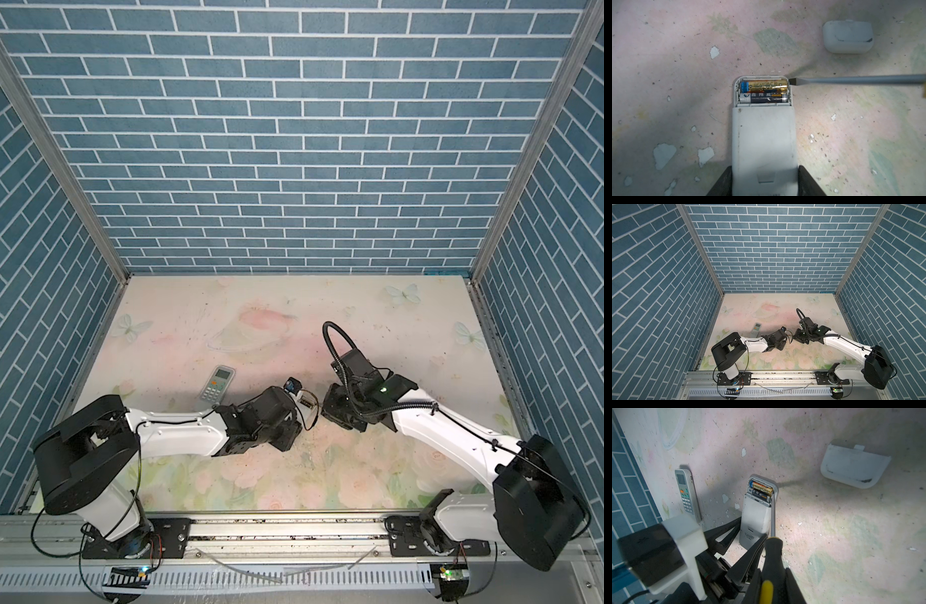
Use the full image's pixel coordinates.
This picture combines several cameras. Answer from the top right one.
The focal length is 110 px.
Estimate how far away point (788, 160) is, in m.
0.087
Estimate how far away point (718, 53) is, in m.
0.114
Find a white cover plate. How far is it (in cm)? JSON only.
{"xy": [848, 37], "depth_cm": 11.8}
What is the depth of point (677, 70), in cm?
10.8
